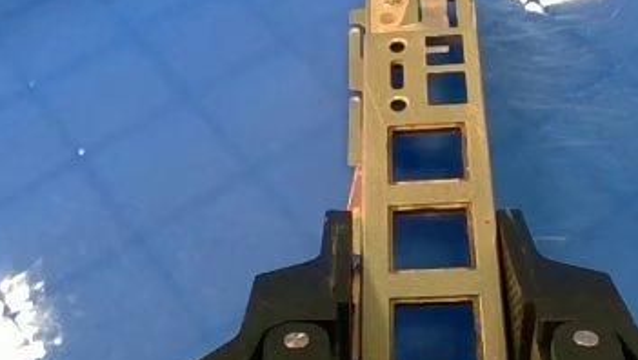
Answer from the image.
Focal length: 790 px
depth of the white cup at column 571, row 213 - not in frame
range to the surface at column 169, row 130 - 20.9 centimetres
